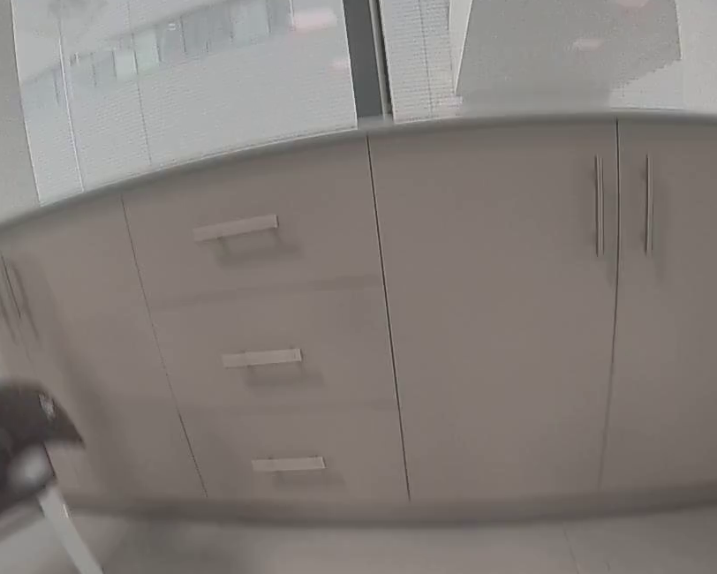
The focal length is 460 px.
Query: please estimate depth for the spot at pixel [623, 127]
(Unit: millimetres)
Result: 603 mm from the camera.
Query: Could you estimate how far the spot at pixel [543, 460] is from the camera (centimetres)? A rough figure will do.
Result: Roughly 75 cm from the viewpoint.
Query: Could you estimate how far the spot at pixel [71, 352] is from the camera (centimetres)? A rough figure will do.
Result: Its depth is about 88 cm.
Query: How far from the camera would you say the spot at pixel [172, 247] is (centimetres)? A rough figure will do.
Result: 78 cm or so.
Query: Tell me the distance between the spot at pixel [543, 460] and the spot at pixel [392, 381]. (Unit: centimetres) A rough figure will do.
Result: They're about 32 cm apart.
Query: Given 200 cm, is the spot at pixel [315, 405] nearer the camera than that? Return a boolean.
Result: True
